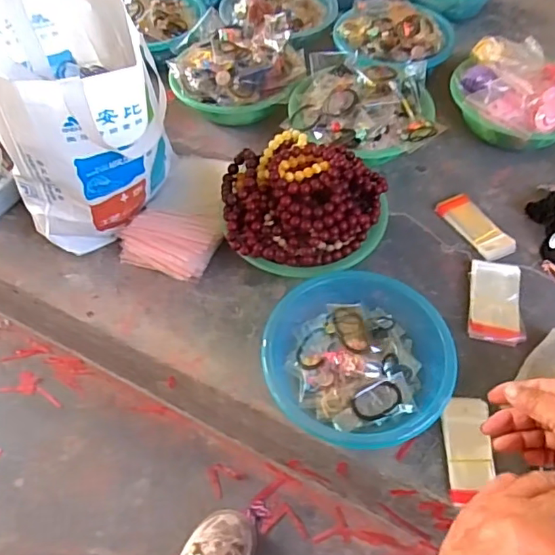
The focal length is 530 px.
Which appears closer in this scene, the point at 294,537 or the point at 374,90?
the point at 294,537

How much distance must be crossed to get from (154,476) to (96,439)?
11.8cm

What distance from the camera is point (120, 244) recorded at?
80.3cm

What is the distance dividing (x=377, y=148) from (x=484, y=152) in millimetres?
215

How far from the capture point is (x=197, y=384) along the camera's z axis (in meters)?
0.70

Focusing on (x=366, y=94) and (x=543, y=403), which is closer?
(x=543, y=403)

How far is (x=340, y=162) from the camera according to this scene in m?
0.73

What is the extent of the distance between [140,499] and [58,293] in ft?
1.08

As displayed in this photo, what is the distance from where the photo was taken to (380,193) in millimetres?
754

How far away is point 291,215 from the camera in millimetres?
694

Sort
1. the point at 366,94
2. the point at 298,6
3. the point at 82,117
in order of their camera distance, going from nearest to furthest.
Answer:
the point at 82,117 < the point at 366,94 < the point at 298,6

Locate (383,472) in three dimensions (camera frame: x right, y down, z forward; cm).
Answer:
(12.6, 23.3, 62.8)

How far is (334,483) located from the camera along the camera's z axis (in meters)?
0.72

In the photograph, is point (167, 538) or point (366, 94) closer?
point (167, 538)

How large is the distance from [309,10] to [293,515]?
95.8cm

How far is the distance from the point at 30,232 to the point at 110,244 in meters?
0.13

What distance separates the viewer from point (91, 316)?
754mm

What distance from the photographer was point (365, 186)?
30.06 inches

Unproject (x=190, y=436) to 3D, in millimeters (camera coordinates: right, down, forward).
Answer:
(-137, 252, 829)

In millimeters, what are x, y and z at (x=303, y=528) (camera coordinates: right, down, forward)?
(38, 366, 765)

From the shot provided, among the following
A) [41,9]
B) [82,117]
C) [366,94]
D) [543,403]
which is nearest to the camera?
[543,403]

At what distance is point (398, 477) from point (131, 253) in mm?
485

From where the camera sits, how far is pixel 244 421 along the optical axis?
72.4cm
